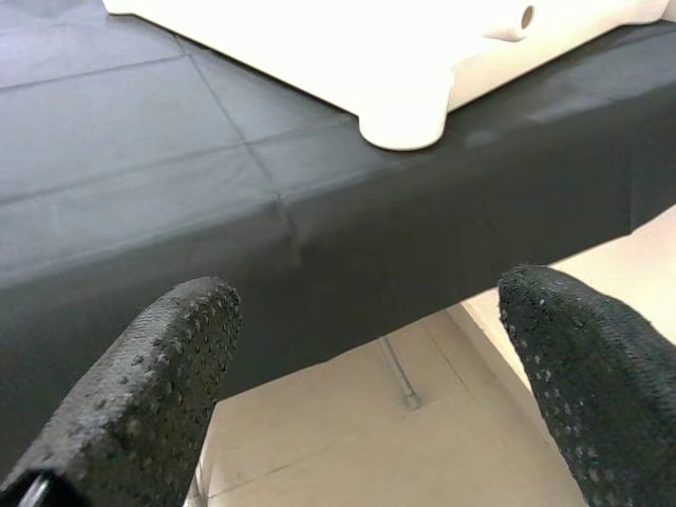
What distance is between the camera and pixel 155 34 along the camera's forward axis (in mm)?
425

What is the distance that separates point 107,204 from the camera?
21.9cm

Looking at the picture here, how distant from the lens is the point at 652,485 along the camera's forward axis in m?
0.059

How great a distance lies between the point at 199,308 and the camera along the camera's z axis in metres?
0.080

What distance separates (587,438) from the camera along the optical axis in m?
0.071

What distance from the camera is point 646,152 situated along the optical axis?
0.929 feet

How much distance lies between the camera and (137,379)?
0.199 ft

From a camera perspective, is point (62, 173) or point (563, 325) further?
point (62, 173)

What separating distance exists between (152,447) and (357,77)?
230mm

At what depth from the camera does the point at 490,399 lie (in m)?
0.845

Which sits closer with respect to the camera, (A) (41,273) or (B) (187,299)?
(B) (187,299)

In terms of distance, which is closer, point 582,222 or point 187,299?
point 187,299

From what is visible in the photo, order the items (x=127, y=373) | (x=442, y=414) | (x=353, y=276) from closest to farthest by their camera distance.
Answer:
1. (x=127, y=373)
2. (x=353, y=276)
3. (x=442, y=414)

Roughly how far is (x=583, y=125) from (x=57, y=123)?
1.122 ft

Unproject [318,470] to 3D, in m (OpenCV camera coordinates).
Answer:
(-0.041, 0.390, 0.781)

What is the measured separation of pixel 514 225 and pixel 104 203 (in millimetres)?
232

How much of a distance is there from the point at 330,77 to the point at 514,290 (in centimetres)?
22.0

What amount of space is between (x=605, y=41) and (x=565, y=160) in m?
0.167

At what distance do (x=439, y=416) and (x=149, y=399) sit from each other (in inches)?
33.47

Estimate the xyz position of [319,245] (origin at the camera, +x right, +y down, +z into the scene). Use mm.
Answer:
(-11, -5, 220)

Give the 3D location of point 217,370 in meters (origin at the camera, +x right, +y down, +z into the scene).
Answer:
(-0.025, 0.023, 0.087)

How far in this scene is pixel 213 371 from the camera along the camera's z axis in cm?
8.5

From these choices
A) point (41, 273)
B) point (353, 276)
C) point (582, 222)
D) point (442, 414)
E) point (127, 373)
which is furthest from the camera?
point (442, 414)
